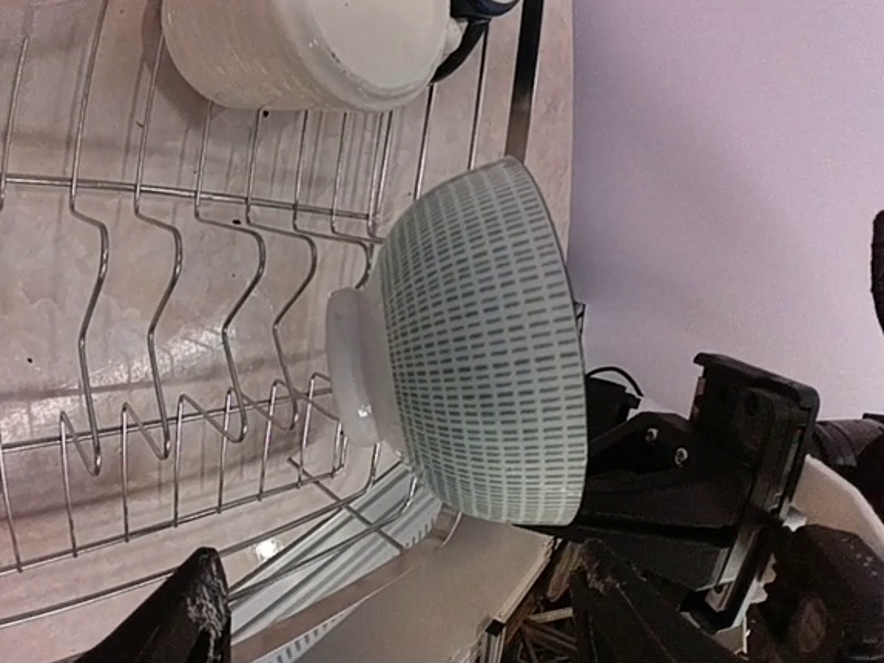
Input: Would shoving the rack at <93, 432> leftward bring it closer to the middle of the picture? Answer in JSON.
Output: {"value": "no"}
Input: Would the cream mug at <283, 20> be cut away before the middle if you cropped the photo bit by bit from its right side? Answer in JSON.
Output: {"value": "no"}
